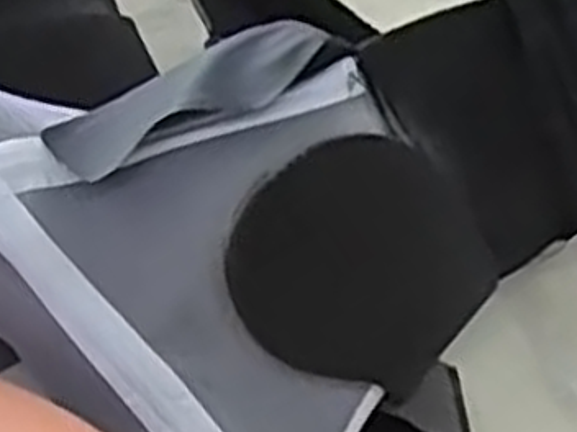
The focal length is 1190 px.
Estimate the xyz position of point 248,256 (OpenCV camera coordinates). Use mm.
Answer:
(-15, 15, 447)

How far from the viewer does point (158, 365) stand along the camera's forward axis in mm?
436

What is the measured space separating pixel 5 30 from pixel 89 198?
0.114m

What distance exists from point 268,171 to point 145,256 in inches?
2.25

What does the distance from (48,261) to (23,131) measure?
5.5cm

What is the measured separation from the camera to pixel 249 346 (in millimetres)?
447

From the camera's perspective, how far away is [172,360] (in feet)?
1.435

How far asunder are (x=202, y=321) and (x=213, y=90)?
9.0 cm

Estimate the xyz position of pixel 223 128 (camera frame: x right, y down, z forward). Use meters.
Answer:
(-0.025, -0.034, 0.458)

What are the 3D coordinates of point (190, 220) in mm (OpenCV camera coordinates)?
(-37, 2, 448)

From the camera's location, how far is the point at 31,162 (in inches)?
17.51

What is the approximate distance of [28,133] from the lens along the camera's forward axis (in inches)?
17.91

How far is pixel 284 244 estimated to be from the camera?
44.7 cm

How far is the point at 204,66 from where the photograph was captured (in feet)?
1.560

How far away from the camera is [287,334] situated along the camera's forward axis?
0.448 m

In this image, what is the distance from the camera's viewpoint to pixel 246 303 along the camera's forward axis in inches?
17.55
